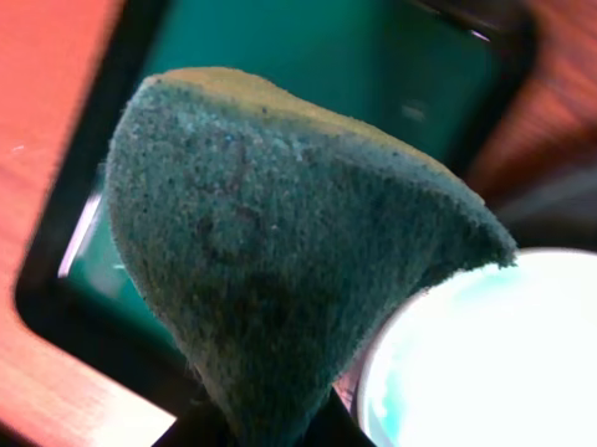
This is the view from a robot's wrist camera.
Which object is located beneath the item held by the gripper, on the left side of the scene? A dark-rimmed tray with a green interior.
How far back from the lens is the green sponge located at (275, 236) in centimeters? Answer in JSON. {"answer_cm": 6.1}
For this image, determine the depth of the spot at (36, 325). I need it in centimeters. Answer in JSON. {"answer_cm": 22.8}
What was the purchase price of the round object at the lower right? The price of that object cannot be determined from the photo.
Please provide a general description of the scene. A gripper at the bottom of the view holds a soft, dark green piece of material with a tan edge above a dark-rimmed tray with a green interior. A round white object, resembling a plate or bowl, is at the lower right. The items rest on a reddish-brown surface.
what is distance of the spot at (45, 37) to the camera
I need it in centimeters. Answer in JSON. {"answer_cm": 23.2}
